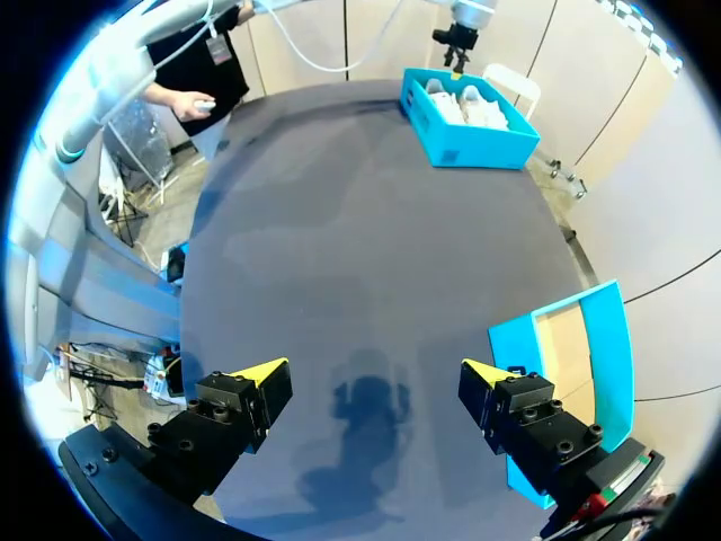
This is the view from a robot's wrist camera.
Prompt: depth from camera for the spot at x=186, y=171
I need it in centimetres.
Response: approx. 156.0 centimetres

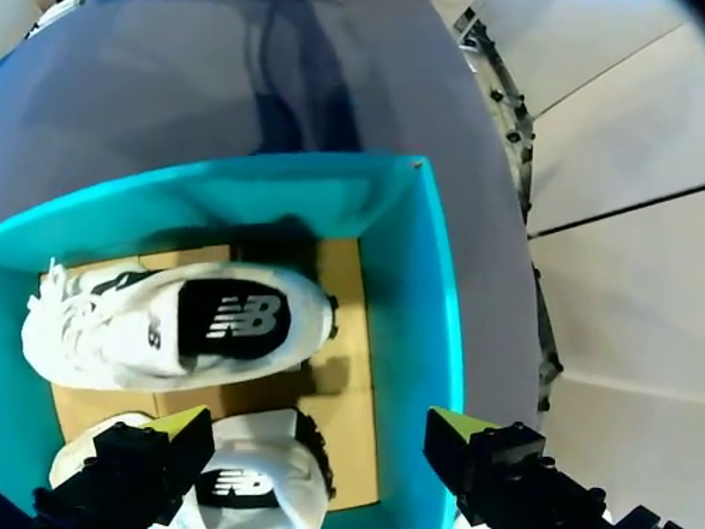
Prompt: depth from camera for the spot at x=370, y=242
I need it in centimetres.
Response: approx. 25.1 centimetres

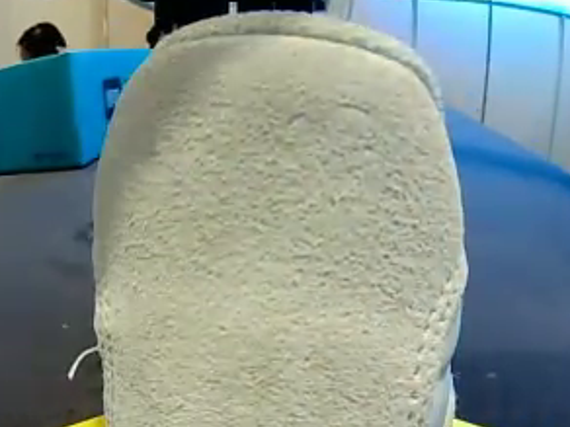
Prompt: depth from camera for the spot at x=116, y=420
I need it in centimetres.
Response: approx. 7.0 centimetres

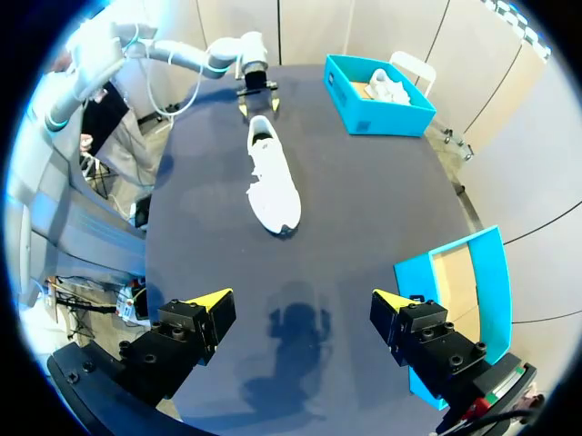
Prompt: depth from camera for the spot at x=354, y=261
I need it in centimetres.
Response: approx. 41.6 centimetres

